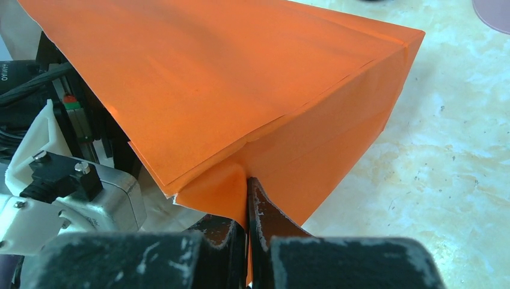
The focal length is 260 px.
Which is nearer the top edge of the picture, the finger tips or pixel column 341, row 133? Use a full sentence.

Pixel column 341, row 133 is closer to the top edge than the finger tips.

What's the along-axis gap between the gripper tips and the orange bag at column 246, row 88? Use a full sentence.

To be level with the orange bag at column 246, row 88, the gripper must still advance 0.030 m.

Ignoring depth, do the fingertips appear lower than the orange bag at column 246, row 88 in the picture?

Yes.

